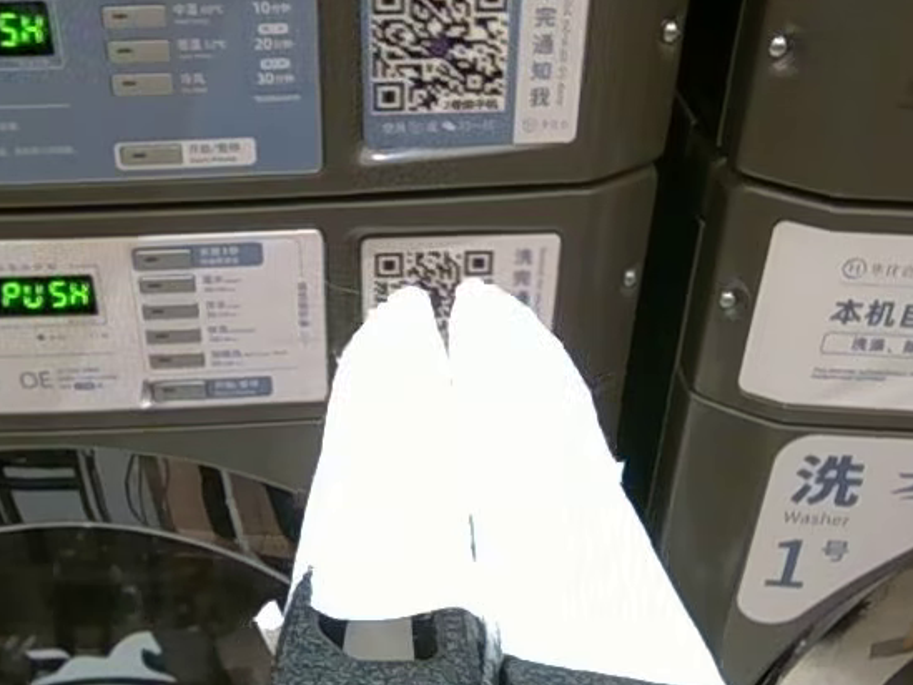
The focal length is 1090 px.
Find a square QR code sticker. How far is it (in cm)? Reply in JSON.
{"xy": [436, 15], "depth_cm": 47.6}
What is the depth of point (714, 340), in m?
0.587
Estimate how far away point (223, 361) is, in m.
0.570
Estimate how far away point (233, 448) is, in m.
0.608
